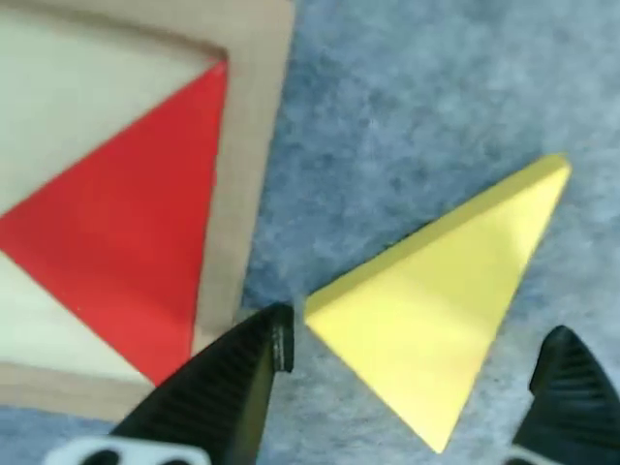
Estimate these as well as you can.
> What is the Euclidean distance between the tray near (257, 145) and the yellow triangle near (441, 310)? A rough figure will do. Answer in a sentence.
The actual distance between the tray near (257, 145) and the yellow triangle near (441, 310) is close to 6 centimeters.
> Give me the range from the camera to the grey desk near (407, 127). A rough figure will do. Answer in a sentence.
The camera is separated from the grey desk near (407, 127) by 9 centimeters.
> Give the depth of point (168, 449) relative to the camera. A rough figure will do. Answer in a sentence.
Point (168, 449) is at a depth of 7 centimeters.
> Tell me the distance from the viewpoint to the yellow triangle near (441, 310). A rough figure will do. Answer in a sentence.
Relative to the camera, the yellow triangle near (441, 310) sits at a depth of 11 centimeters.
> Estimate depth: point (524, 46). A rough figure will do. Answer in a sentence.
The camera is separated from point (524, 46) by 8 centimeters.
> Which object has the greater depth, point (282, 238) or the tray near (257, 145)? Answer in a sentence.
Of the two, point (282, 238) and the tray near (257, 145), the farther is point (282, 238).
